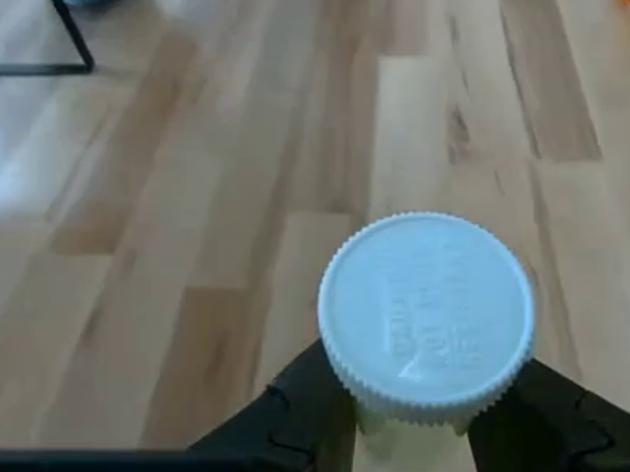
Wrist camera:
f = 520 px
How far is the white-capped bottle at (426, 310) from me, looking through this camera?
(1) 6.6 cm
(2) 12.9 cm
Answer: (1)
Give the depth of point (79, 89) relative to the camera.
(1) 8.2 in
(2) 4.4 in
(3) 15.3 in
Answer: (3)
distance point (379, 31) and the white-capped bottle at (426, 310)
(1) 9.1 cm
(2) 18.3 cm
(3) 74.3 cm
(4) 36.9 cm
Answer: (4)
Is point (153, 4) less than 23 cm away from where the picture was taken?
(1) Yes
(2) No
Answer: (2)
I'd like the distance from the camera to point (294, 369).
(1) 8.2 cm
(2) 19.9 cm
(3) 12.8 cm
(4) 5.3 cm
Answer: (1)
